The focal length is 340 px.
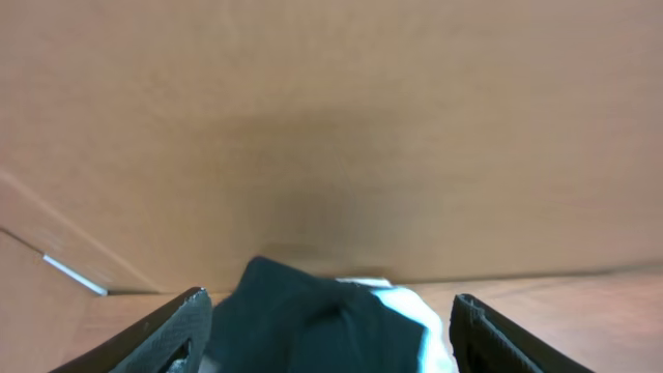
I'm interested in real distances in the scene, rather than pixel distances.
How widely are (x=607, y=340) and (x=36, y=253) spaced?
784 millimetres

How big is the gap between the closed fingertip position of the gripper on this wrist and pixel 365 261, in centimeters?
38.1

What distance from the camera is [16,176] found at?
0.318 m

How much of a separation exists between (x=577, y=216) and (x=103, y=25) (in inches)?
19.21

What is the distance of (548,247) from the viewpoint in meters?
0.448

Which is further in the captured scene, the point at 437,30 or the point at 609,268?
the point at 609,268

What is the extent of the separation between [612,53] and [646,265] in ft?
1.430

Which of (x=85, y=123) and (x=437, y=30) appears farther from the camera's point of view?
(x=85, y=123)

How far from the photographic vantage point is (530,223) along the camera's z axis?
401 mm

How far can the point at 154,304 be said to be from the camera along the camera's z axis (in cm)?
54.2

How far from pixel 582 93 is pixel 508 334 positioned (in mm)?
267

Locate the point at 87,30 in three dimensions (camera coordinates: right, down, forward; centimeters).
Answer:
(-15.5, -9.9, 21.1)

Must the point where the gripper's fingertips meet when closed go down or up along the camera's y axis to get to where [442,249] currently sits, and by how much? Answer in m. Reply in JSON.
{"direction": "down", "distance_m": 0.048}

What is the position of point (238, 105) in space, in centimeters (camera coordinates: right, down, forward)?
(-7.1, -6.2, 25.6)

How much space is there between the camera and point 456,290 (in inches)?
20.07

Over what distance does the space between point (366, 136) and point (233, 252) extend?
0.259 metres

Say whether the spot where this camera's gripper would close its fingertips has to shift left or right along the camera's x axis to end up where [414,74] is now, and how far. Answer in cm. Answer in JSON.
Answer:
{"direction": "right", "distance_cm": 6.0}

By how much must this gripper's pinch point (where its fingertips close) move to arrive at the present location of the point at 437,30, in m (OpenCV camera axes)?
(0.069, -0.135, 0.121)

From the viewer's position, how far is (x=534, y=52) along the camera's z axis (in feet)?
0.754

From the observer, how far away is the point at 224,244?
1.395 feet

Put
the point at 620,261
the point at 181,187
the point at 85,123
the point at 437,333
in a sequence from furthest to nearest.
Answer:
the point at 620,261, the point at 437,333, the point at 181,187, the point at 85,123

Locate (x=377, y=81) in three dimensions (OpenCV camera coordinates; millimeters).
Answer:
(32, -77, 243)

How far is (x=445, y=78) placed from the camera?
0.243m

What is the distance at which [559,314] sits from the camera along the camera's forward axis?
0.472 metres

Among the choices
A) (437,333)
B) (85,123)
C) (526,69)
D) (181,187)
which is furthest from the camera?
(437,333)

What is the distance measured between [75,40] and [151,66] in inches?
1.81

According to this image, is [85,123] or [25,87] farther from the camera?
[85,123]
